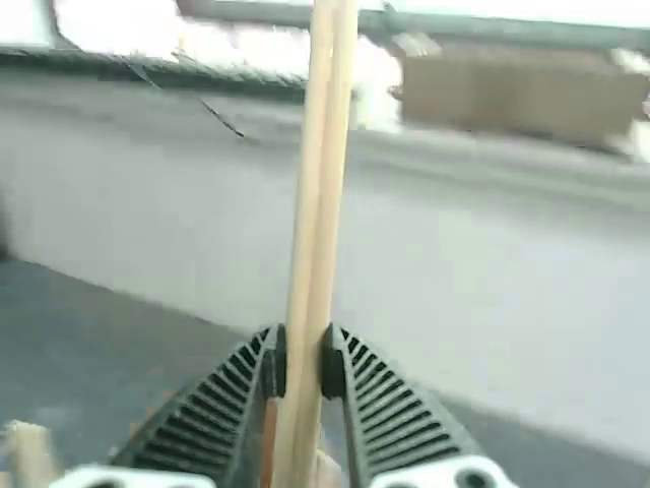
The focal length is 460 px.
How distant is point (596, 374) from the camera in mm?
412

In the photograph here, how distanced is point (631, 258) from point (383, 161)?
21.2cm

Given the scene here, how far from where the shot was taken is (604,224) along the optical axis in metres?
0.359

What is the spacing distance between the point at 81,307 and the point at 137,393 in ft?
0.557

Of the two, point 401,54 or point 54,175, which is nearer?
point 401,54

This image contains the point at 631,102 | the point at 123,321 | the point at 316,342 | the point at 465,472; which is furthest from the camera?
the point at 123,321

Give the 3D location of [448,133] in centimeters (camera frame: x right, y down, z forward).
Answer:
(8.8, -8.7, 35.9)

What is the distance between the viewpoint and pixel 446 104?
353 mm

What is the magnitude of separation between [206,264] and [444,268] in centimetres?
27.0

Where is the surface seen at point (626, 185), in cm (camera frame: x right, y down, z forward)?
(21.1, -4.3, 33.5)

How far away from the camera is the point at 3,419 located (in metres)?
0.411

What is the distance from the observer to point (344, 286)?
1.542ft

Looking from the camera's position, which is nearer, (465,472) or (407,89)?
(465,472)

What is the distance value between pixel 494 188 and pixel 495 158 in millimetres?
32

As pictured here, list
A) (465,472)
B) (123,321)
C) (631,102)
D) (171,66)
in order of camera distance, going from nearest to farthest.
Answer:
1. (465,472)
2. (631,102)
3. (171,66)
4. (123,321)

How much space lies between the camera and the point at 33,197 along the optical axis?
58.6 cm

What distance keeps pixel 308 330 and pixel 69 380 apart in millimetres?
441

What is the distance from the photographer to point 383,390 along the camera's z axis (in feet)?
0.320

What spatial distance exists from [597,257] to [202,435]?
37.3 cm

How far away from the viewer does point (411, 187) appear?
1.326ft

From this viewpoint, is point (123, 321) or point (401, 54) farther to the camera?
point (123, 321)

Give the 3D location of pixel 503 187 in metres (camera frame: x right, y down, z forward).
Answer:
(0.136, -0.047, 0.375)

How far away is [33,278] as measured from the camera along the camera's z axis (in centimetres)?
61.2
